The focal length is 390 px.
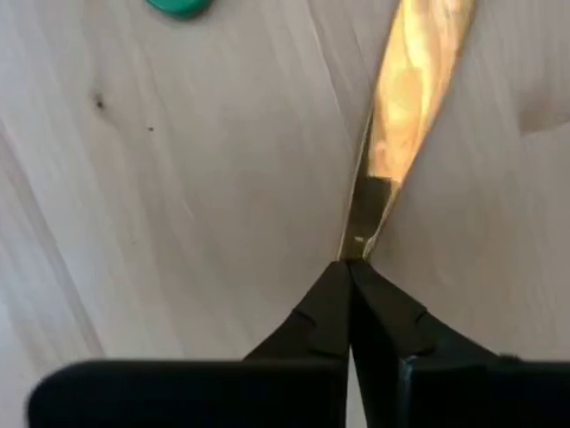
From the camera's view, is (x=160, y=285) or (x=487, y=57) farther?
(x=160, y=285)

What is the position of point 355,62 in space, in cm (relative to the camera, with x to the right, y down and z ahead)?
(2.0, -4.2, 10.5)

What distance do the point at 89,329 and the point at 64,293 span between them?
1.4cm

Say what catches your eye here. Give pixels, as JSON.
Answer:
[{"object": "teal handle", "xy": [181, 4]}]

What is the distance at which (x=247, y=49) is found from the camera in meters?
0.107

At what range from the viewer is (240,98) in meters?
0.110

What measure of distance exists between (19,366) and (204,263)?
0.071m

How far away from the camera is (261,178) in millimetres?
113

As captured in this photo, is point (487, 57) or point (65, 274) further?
point (65, 274)

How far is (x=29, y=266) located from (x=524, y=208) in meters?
0.151

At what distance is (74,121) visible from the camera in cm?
11.5

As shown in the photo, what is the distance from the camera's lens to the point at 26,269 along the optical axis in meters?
0.124

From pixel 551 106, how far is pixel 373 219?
0.059 metres

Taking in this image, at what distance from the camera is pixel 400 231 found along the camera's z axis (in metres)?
0.112

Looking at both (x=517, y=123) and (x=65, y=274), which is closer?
(x=517, y=123)

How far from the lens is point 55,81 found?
4.44 inches

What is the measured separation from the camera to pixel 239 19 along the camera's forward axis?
0.346ft

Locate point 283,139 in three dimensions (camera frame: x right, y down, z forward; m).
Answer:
(0.000, -0.021, 0.111)
